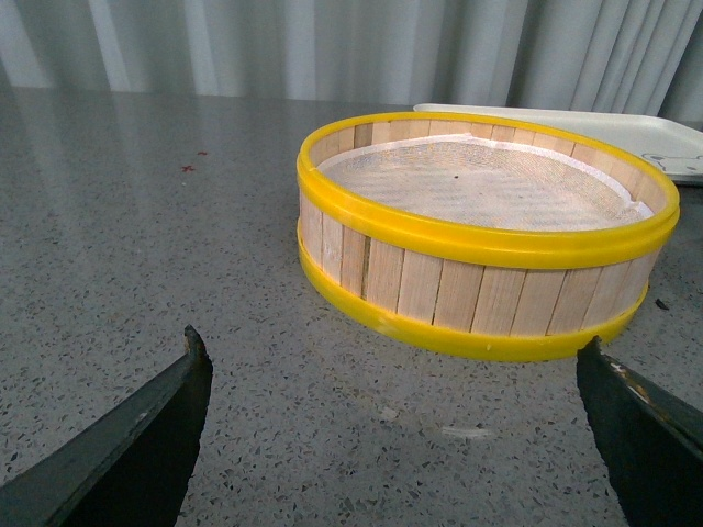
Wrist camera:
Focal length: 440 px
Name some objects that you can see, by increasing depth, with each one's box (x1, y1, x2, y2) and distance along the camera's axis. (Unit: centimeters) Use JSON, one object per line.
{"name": "round wooden basket", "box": [298, 112, 679, 361], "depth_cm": 19.0}
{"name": "white plastic tray", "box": [414, 103, 703, 184], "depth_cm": 57.5}

